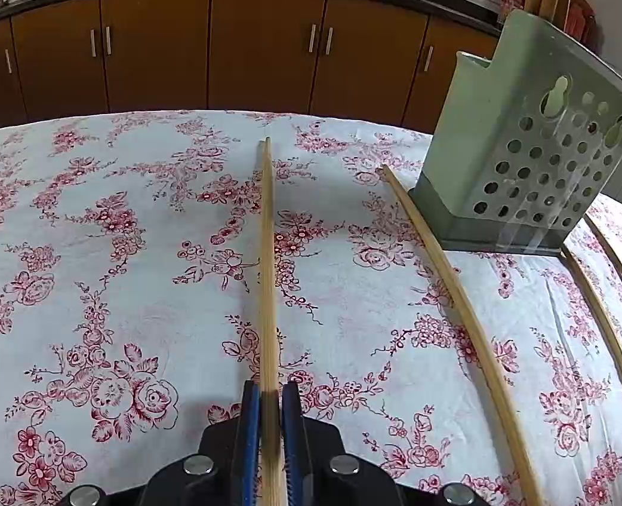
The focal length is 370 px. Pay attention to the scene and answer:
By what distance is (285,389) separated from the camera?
109 millimetres

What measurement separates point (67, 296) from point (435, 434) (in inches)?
6.59

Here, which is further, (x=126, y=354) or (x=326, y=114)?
(x=326, y=114)

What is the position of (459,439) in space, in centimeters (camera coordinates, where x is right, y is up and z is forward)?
(6.2, -7.1, 12.5)

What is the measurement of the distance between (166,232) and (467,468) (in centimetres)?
17.7

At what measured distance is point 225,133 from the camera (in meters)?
0.260

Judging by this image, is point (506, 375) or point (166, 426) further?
point (506, 375)

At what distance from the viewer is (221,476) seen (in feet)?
0.222

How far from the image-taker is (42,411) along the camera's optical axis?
0.100m

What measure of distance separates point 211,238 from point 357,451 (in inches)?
4.76

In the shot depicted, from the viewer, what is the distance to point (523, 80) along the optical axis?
5.40 inches

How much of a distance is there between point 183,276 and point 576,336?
0.227 metres

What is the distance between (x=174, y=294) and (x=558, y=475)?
195 mm

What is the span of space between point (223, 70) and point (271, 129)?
1.093 metres

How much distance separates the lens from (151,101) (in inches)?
47.23

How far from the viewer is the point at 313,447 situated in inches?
3.20

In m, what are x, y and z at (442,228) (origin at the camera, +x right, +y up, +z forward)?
(0.078, 0.016, 0.209)

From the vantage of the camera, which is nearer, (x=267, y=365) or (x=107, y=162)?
(x=267, y=365)

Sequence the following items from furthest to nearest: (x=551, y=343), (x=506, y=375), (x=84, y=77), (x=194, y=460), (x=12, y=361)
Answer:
(x=84, y=77)
(x=551, y=343)
(x=506, y=375)
(x=12, y=361)
(x=194, y=460)

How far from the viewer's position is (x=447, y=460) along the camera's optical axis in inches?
4.63

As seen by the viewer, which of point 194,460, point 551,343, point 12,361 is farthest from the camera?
point 551,343

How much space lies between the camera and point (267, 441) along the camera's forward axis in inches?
4.34

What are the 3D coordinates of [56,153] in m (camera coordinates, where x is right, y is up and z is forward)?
(-0.187, 0.083, 0.223)
